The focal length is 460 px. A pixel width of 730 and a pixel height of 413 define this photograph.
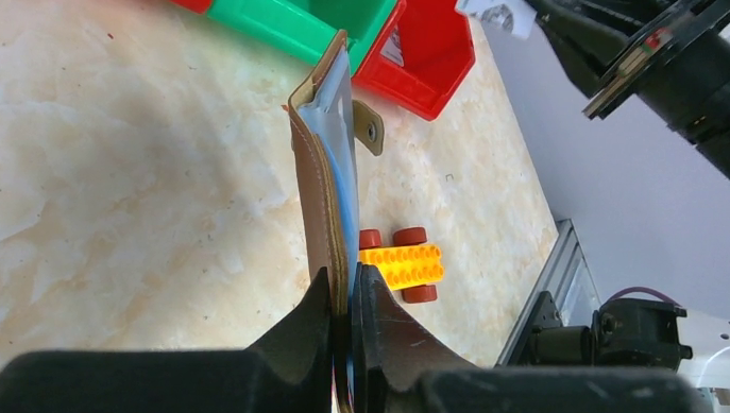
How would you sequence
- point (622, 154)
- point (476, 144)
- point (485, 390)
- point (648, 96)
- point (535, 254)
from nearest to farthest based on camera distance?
point (485, 390), point (648, 96), point (476, 144), point (535, 254), point (622, 154)

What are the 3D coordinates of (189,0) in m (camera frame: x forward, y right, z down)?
(0.253, -0.097, -0.114)

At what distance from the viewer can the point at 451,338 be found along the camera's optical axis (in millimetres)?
434

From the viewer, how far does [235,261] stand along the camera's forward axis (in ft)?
0.895

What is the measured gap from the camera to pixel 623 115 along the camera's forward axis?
0.691 meters

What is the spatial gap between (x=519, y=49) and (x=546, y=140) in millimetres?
153

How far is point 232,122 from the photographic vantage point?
295mm

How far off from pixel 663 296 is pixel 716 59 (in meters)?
0.585

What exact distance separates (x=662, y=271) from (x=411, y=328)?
80.8 centimetres

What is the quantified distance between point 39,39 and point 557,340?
0.537 metres

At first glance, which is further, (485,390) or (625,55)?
(625,55)

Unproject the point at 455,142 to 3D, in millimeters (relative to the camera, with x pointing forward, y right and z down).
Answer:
(534, 103, -73)

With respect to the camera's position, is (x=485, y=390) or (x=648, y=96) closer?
(x=485, y=390)

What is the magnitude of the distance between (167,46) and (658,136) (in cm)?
67.9

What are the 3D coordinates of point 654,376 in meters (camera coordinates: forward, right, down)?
(0.034, 0.022, 0.013)

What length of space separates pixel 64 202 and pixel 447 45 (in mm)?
348

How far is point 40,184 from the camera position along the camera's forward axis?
20.3cm

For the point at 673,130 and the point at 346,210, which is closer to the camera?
the point at 346,210

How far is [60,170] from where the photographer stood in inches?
8.27

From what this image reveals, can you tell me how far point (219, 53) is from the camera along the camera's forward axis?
0.982 feet

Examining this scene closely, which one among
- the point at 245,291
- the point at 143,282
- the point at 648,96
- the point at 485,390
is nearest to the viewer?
the point at 485,390

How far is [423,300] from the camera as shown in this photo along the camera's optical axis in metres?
0.382

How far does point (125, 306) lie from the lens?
219 millimetres
